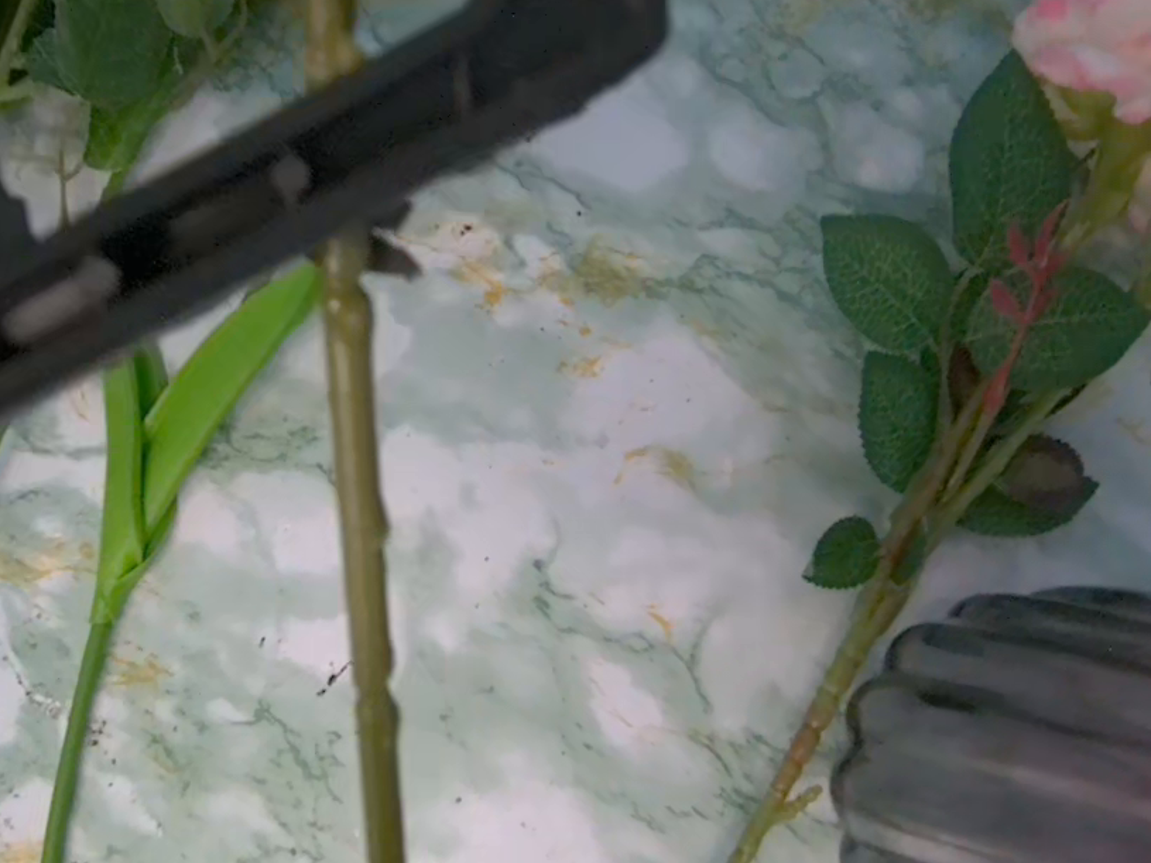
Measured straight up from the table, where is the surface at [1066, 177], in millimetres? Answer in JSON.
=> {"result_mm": 39}
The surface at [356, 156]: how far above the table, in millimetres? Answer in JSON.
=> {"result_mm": 209}
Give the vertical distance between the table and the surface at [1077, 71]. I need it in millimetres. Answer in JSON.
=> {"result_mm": 49}
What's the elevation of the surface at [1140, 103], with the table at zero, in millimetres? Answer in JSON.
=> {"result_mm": 53}
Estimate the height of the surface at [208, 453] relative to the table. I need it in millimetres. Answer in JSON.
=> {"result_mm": 0}
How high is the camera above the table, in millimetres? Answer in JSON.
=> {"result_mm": 274}
